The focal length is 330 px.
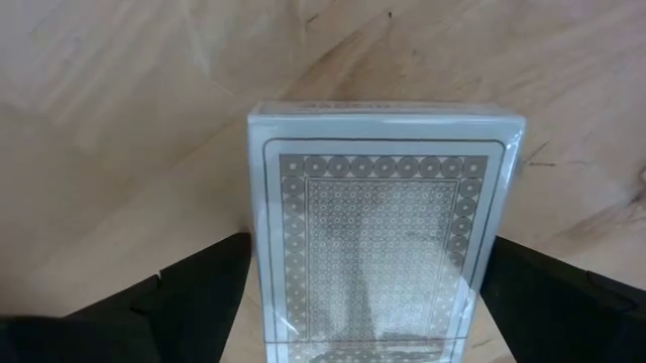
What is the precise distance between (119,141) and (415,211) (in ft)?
0.282

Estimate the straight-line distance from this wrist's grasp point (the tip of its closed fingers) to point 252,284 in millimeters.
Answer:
42

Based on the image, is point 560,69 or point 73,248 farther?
point 73,248

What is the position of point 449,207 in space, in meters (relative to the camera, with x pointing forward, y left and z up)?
(0.084, -0.032, -0.006)

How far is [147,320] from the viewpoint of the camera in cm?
5.8

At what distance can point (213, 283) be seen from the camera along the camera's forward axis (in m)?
0.081

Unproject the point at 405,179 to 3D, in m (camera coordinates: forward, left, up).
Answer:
(0.081, -0.020, 0.001)

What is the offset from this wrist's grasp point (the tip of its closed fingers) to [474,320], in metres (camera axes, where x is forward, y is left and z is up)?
(0.020, -0.049, -0.035)

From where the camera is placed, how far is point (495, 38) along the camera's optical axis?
3.31 inches

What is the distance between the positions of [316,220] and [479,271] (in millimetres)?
50

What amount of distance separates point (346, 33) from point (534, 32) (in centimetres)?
4.9

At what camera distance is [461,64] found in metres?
0.087

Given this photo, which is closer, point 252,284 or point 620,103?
point 620,103

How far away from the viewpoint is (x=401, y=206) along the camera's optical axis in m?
0.083

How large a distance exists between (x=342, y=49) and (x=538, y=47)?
5.2 centimetres

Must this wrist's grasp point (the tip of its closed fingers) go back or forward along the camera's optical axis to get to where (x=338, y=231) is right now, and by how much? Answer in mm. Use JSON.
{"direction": "back", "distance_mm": 24}

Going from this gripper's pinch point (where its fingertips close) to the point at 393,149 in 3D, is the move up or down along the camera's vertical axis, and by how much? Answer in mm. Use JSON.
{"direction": "up", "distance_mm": 27}

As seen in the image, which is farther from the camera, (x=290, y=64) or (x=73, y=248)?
(x=73, y=248)

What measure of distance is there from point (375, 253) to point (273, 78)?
5.5cm

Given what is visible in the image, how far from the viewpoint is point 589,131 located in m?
0.096

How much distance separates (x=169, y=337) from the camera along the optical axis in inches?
2.51

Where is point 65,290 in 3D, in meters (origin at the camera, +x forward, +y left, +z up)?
(0.119, 0.096, -0.039)

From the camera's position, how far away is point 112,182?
0.329 ft

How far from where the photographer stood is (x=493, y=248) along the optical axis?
0.091 m
